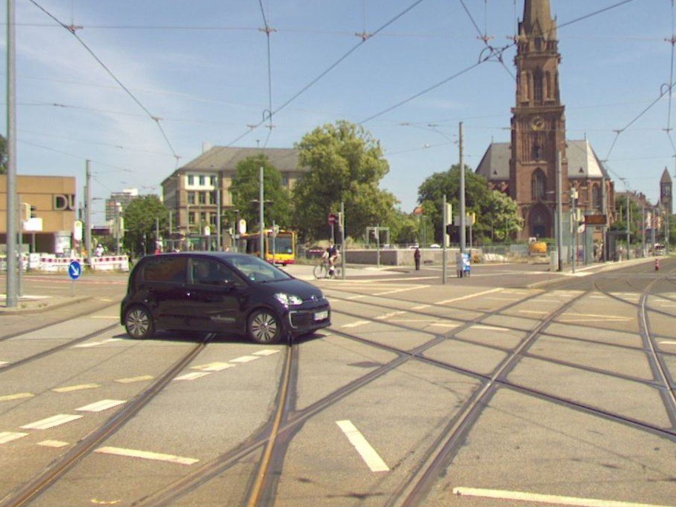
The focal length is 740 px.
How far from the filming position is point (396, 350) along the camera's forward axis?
10228 mm

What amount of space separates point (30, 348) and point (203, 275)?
2.72 metres

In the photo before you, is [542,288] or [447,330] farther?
[542,288]

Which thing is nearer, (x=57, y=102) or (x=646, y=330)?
(x=646, y=330)

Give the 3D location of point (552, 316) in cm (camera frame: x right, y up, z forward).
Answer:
(443, -125, 1489)

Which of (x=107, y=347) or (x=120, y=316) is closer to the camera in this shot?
(x=107, y=347)

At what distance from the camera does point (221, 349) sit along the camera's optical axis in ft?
35.7

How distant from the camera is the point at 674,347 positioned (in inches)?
391

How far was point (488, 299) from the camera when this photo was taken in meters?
20.6

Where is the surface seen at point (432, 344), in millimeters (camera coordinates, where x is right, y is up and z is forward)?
(1406, -1298, 10801)

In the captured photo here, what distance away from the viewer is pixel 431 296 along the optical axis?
2183 centimetres

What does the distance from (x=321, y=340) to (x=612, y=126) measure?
1702cm

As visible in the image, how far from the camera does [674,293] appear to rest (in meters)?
21.6

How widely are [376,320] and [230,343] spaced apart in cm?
397

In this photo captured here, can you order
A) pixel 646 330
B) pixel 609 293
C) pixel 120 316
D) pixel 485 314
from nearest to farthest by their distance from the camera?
pixel 646 330
pixel 120 316
pixel 485 314
pixel 609 293

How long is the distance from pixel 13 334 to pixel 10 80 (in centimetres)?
880

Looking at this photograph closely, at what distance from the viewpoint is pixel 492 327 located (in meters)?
13.0

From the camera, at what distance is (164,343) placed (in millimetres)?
11865

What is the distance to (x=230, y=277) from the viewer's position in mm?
12294

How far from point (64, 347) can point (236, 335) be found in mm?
2526

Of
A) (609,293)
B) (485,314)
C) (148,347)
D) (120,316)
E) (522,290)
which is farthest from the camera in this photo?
(522,290)

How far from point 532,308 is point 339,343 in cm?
731

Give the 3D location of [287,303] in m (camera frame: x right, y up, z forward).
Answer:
(-0.81, -0.80, 12.41)
